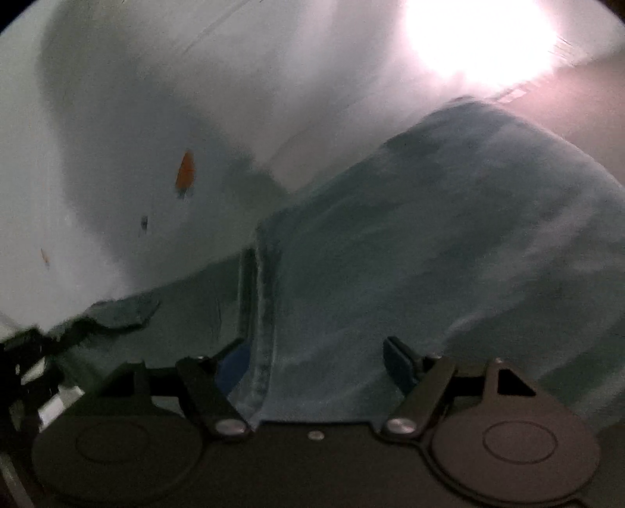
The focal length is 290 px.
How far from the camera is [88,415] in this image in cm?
4.7

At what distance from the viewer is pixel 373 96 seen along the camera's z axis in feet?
1.040

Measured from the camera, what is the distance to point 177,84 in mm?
269

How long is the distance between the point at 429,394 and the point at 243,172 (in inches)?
14.23

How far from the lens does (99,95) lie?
238mm

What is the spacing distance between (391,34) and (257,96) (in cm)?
18.7

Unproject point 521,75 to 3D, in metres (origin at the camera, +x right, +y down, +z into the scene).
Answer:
(0.273, -0.264, 0.250)

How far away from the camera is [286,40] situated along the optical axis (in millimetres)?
261

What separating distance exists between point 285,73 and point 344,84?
7.5 cm

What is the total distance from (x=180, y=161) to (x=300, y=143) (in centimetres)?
16.1

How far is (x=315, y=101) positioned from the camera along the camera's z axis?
321 millimetres

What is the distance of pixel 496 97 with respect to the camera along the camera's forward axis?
0.279m

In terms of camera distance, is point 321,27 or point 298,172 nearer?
point 321,27

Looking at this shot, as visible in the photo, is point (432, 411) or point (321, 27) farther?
point (321, 27)

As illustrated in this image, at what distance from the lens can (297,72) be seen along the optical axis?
293 mm

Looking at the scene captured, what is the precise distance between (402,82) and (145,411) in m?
0.396

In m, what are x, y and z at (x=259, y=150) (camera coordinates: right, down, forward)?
(-0.077, -0.157, 0.351)

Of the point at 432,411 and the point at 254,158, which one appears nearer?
the point at 432,411

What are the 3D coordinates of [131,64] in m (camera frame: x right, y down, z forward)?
(-0.231, -0.254, 0.232)

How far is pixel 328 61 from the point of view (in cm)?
28.7

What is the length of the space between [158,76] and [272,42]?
14.5cm
